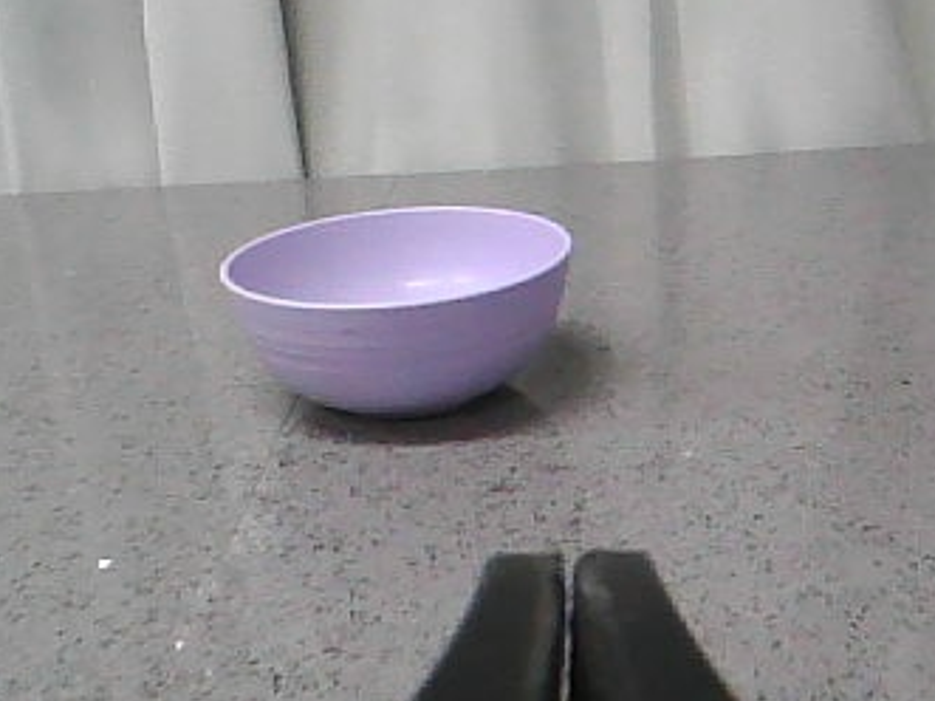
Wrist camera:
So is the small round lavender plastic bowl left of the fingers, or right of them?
left
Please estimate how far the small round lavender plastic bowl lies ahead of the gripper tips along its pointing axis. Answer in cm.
~33.8 cm
